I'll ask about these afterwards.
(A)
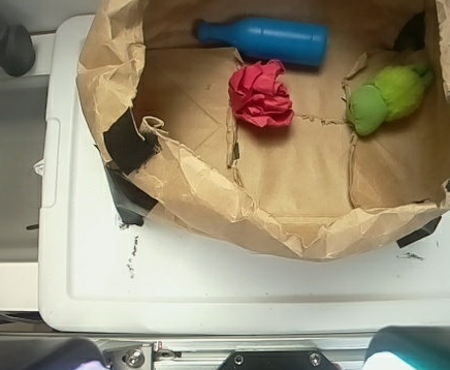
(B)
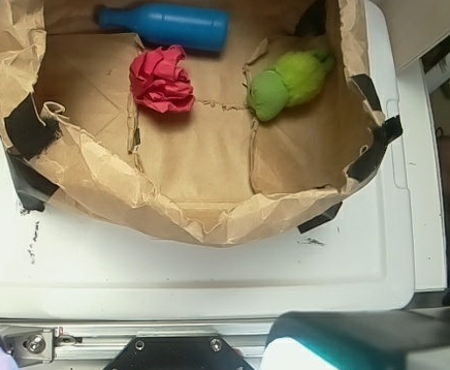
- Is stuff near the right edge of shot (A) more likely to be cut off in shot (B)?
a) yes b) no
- b
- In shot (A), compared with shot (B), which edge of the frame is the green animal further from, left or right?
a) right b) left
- b
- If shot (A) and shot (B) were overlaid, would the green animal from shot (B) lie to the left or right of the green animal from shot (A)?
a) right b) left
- b
